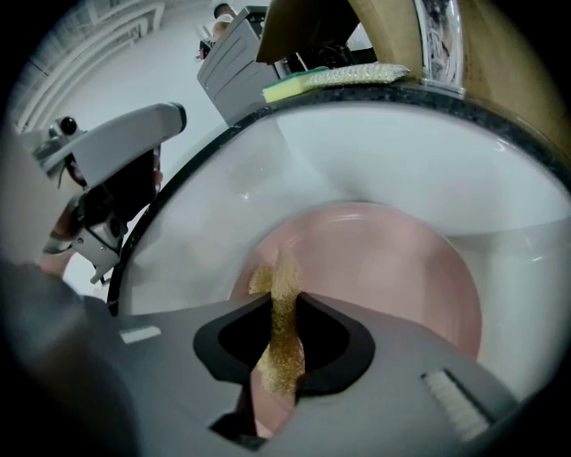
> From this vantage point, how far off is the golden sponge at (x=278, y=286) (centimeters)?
9.8 cm.
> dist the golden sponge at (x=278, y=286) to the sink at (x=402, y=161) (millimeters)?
170 mm.
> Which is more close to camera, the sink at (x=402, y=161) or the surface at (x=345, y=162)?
The sink at (x=402, y=161).
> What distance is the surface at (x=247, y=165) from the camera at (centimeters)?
18.2 cm.
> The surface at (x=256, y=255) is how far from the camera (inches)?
6.3 in.
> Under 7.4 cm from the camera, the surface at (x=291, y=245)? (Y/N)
N.
